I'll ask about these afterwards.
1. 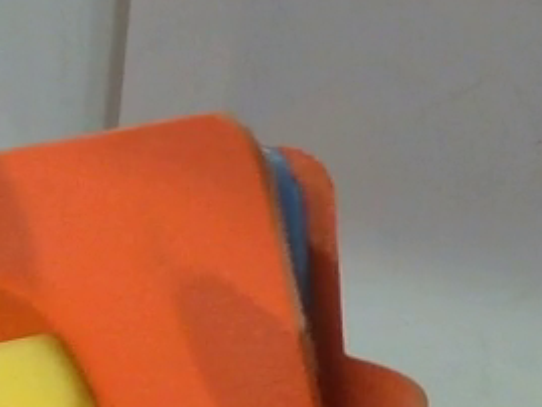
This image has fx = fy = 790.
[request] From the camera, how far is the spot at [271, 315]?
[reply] 4.0 inches.
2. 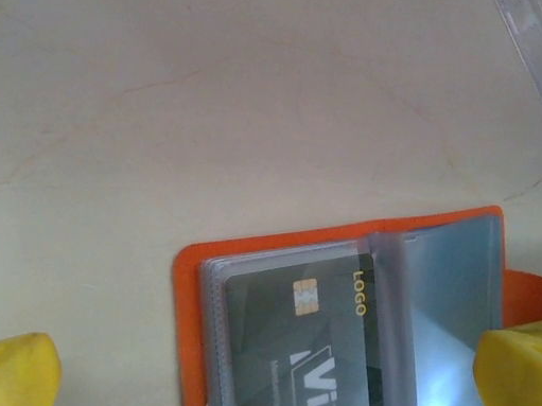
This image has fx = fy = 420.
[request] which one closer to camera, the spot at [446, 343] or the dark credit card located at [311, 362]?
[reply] The dark credit card located at [311, 362].
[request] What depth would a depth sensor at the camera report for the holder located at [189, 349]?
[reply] 5.1 inches.
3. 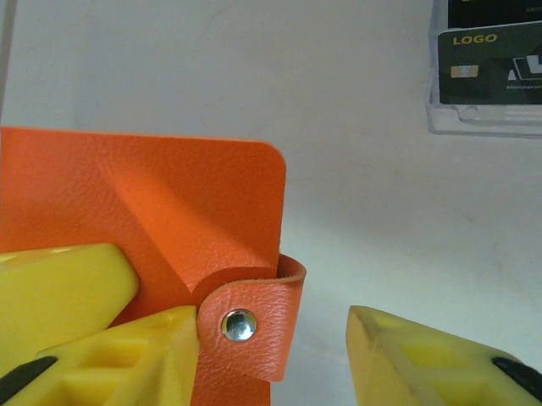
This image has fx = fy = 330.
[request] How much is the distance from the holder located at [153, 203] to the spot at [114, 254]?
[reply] 0.6 inches.
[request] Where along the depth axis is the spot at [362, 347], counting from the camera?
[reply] 3.2 inches.
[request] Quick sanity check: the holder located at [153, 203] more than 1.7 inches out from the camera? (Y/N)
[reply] Y.
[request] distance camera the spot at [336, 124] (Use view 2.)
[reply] 6.0 inches.
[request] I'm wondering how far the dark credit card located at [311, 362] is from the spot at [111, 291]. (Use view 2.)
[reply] 2.6 inches.
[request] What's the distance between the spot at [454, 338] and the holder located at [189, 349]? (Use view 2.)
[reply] 4.1 inches.
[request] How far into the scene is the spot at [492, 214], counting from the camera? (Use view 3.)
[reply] 6.6 inches.
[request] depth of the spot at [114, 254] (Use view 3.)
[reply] 3.2 inches.
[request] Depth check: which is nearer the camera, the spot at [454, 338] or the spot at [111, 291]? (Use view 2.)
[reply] The spot at [111, 291].
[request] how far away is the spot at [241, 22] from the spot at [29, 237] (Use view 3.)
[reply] 9.1 inches.
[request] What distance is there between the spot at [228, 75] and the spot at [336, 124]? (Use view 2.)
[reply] 1.7 inches.
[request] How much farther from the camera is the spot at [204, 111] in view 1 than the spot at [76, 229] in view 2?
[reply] 16.0 inches.
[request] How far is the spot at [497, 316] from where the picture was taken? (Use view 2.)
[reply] 7.1 inches.
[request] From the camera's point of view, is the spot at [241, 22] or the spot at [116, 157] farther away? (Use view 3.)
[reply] The spot at [241, 22].
